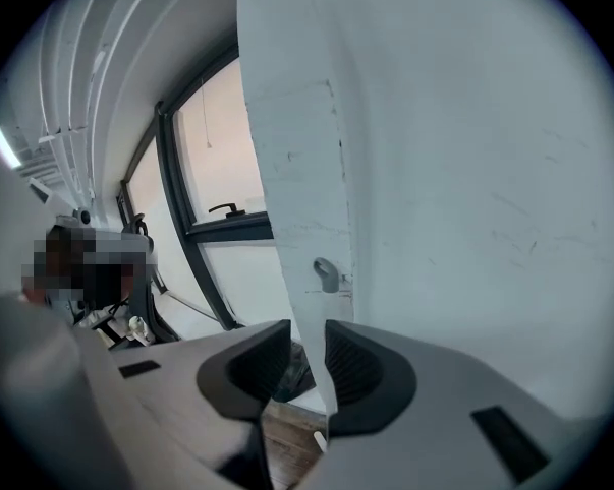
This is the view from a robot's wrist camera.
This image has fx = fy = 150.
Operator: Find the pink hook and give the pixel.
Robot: not visible
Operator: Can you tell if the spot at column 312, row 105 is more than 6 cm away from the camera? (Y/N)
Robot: Y
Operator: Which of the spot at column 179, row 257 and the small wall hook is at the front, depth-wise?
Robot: the small wall hook
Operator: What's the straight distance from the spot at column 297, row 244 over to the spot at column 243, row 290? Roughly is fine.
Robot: 83 cm
